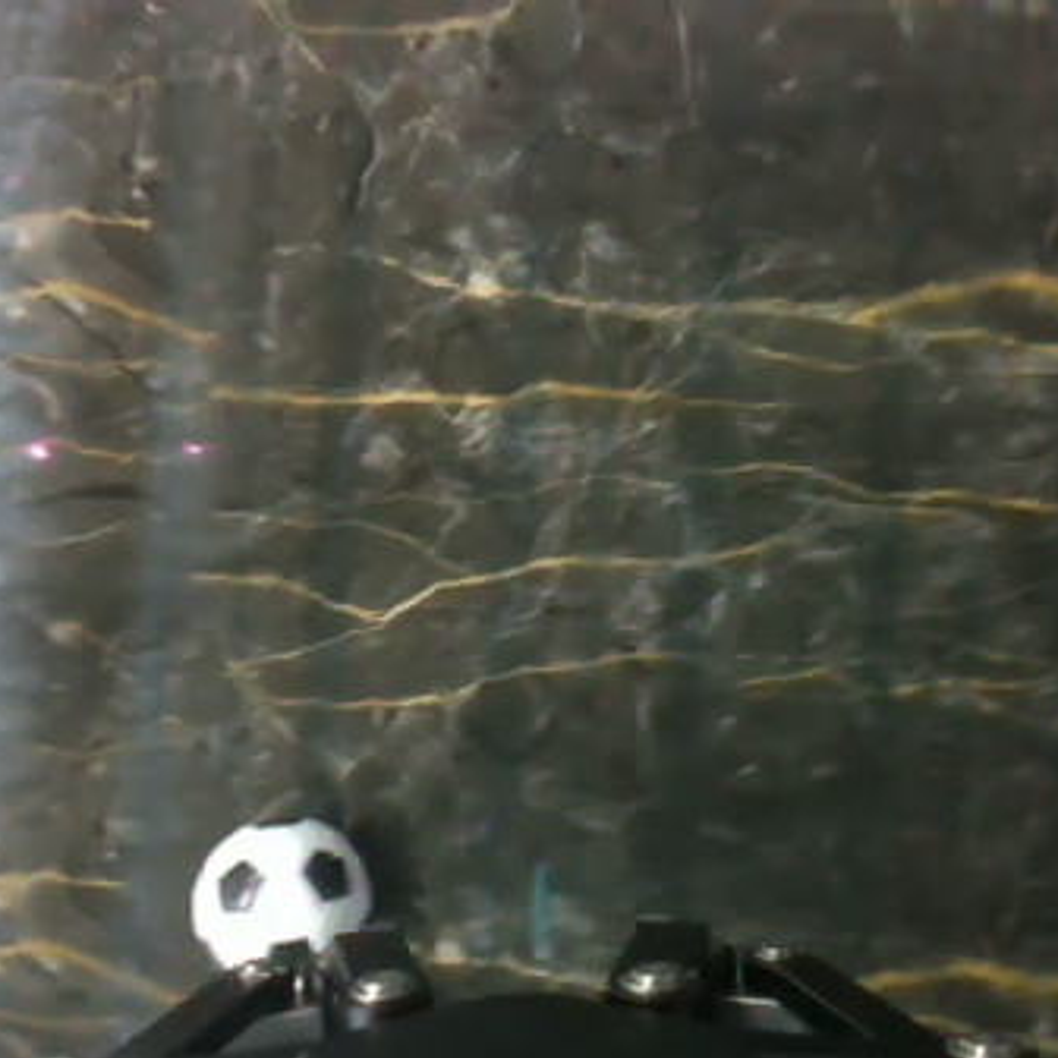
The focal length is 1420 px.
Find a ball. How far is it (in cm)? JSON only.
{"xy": [278, 889], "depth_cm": 27.9}
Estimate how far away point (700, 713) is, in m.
0.31
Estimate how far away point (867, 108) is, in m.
0.30
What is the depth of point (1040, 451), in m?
0.30
